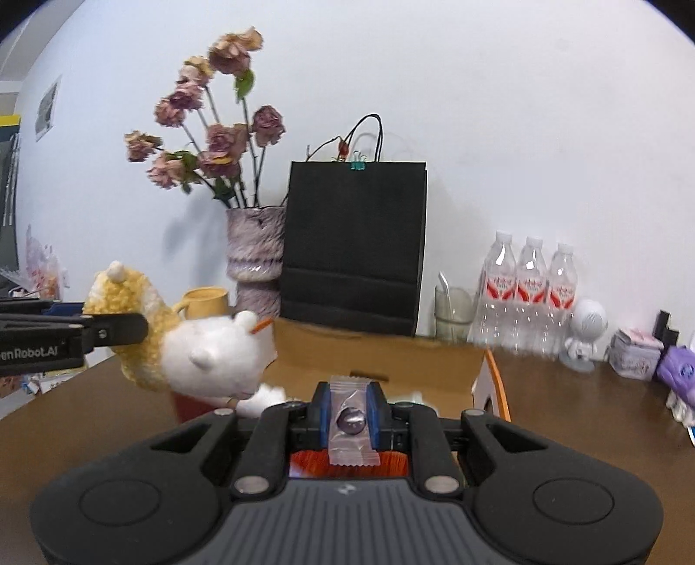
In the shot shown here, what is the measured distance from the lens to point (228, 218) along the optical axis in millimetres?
599

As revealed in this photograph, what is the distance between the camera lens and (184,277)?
840 mm

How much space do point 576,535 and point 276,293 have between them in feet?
2.19

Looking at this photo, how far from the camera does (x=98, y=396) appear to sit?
1.170 feet

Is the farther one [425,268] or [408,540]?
[425,268]

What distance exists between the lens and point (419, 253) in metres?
0.51

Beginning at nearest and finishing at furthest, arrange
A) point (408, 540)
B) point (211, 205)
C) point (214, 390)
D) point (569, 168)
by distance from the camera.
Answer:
point (408, 540), point (214, 390), point (569, 168), point (211, 205)

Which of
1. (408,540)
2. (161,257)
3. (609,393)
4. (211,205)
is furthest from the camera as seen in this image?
(161,257)

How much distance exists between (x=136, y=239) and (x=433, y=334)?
0.94m

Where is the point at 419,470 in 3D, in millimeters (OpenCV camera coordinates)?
(15, 33, 61)

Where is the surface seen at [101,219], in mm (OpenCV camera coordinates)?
(-930, -352, 916)

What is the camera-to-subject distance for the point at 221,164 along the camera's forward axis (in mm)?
476

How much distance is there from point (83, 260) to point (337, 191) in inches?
48.13

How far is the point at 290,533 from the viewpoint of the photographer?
43mm

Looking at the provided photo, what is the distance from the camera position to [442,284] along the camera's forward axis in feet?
2.05

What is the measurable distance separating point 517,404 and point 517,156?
449mm

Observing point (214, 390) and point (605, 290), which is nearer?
point (214, 390)

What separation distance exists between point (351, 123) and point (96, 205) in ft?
3.37

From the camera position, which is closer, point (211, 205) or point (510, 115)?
point (510, 115)

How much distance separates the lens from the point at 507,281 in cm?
53.2

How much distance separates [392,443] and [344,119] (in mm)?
663

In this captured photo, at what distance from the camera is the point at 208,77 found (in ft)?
1.45

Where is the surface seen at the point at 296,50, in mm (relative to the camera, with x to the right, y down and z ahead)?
(-121, -609, 558)
